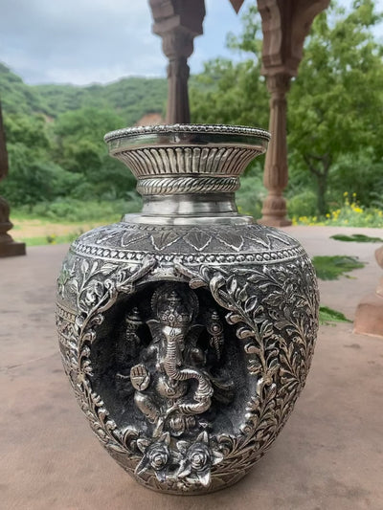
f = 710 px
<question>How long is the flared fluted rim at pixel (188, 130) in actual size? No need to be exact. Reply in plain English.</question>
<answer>close to 14 centimetres</answer>
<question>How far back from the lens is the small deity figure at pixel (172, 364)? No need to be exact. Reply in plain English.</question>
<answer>The small deity figure at pixel (172, 364) sits about 59 centimetres away.</answer>
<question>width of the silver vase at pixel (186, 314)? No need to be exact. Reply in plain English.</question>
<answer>Close to 22 centimetres.</answer>
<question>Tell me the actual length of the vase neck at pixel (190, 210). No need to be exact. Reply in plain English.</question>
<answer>11 centimetres end to end.</answer>
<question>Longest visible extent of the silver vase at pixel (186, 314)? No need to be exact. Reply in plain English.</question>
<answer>It comes to about 31 centimetres.</answer>
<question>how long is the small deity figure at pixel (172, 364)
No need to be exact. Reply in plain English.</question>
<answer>Roughly 13 centimetres at its longest.</answer>
